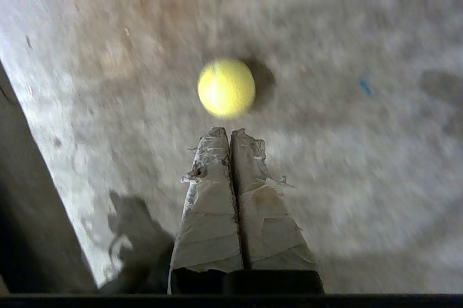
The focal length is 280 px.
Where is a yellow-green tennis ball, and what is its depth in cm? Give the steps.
Location: (225, 81)
Opposite edges: (226, 58), (226, 117)
Size in the image = 117 − 58 = 59 px
Physical size ≈ 6.6 cm
Distance = focal length × physical size / size in the image = 280 × 6.6 / 59 = 31.3 cm
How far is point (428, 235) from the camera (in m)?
0.319
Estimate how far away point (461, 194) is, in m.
0.289
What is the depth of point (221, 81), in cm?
29.9
